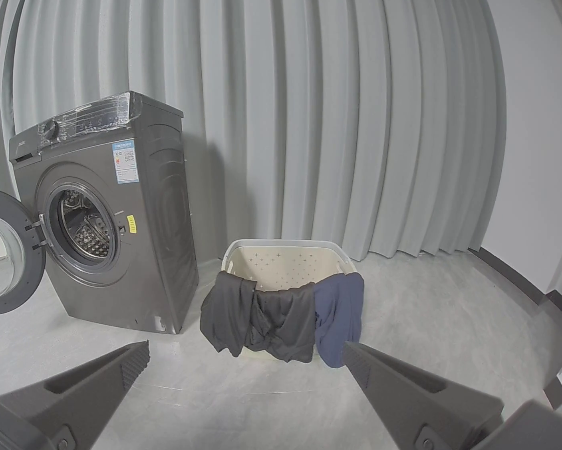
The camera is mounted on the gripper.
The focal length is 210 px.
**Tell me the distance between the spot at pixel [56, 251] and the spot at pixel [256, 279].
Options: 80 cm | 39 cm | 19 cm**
80 cm

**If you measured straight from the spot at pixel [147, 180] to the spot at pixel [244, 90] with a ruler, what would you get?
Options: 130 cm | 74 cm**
74 cm

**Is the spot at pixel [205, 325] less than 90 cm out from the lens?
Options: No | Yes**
Yes

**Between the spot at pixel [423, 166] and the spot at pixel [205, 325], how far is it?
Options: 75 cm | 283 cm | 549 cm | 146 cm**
146 cm

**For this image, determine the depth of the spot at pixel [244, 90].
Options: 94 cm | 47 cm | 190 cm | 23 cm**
94 cm

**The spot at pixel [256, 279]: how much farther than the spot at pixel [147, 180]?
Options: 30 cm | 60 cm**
30 cm

